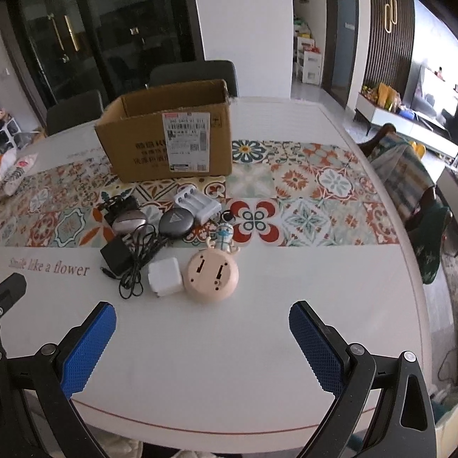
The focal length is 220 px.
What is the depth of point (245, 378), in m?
0.229
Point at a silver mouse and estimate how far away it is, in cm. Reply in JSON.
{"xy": [127, 221], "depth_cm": 33.9}
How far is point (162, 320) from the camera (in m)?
0.280
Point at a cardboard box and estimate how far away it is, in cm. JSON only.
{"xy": [194, 115], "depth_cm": 29.1}
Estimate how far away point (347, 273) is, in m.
0.277
